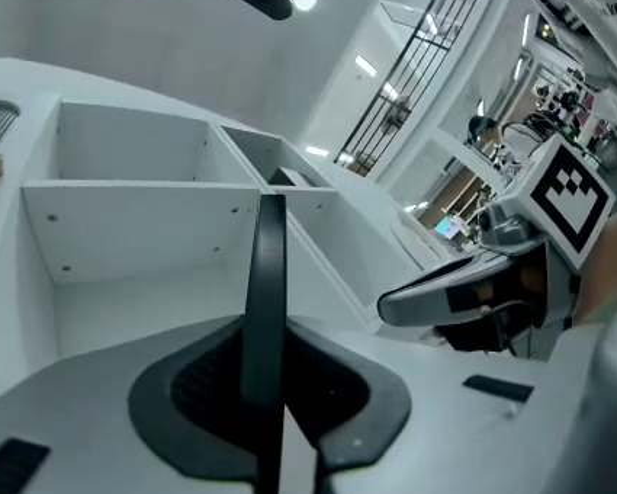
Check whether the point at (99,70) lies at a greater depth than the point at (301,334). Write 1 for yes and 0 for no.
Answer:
1
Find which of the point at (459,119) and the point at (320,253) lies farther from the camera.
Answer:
The point at (459,119)
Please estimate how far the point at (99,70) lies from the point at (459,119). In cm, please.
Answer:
586.4 centimeters
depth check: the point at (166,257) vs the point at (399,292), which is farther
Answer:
The point at (166,257)
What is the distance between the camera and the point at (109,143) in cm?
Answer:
37.1 centimeters
